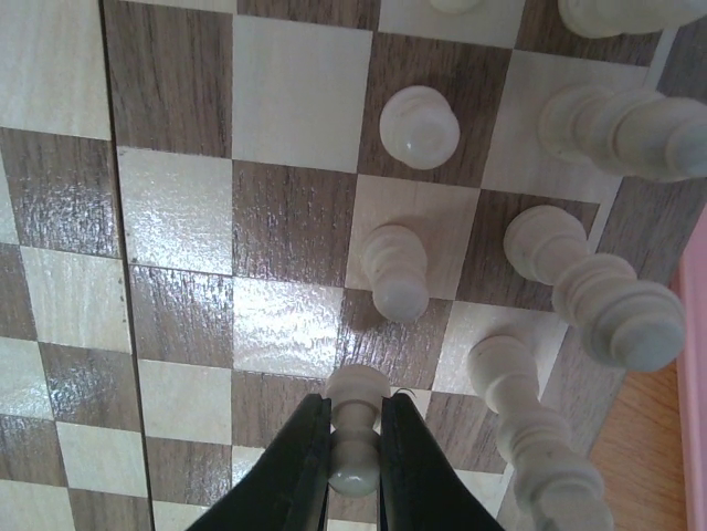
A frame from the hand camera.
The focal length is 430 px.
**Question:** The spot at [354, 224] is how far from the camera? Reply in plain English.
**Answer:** Looks like 10.8cm.

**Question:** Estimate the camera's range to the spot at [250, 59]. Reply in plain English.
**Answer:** Approximately 9.4cm.

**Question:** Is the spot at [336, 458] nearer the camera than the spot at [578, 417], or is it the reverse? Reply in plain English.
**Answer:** The spot at [336, 458] is nearer the lens.

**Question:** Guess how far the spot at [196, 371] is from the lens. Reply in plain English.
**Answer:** 12.8cm, roughly.

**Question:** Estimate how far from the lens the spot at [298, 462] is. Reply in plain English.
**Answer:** It's 6.3cm away.

